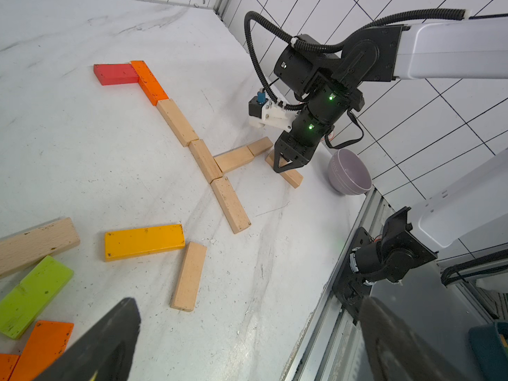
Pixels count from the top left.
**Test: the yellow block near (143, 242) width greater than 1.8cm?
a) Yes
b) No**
a

